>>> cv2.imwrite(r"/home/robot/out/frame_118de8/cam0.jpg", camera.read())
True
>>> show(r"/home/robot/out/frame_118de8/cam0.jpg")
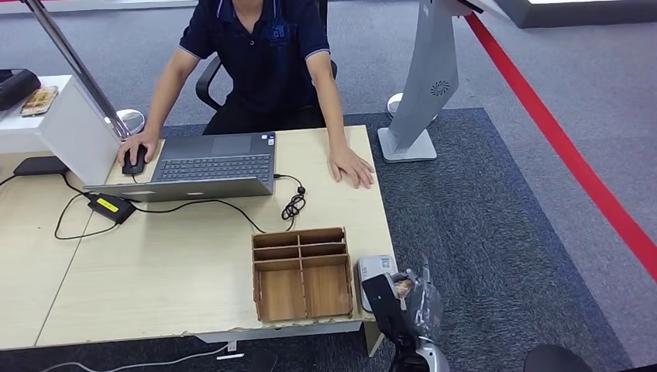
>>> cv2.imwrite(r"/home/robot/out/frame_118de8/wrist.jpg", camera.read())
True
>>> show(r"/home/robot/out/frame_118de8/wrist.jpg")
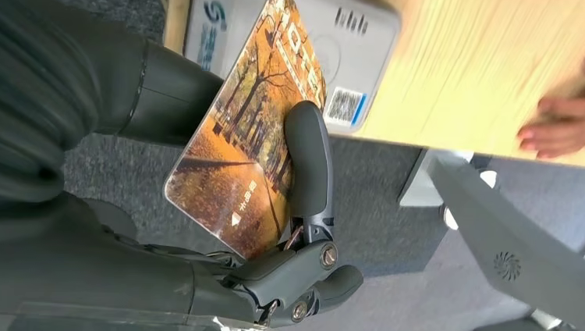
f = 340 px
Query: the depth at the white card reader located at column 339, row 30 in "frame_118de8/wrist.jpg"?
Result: 189 millimeters
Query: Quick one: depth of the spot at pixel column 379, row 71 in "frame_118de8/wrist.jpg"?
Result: 212 millimeters
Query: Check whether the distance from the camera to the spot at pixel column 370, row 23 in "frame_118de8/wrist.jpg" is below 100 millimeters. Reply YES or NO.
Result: NO
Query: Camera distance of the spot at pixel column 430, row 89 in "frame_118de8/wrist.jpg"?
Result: 265 millimeters
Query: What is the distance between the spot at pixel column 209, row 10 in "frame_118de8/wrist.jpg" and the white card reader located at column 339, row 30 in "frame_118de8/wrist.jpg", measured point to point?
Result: 73 millimeters
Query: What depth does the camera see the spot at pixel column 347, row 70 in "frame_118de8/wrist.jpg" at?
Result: 202 millimeters
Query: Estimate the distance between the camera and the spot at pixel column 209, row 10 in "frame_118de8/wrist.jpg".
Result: 155 millimeters
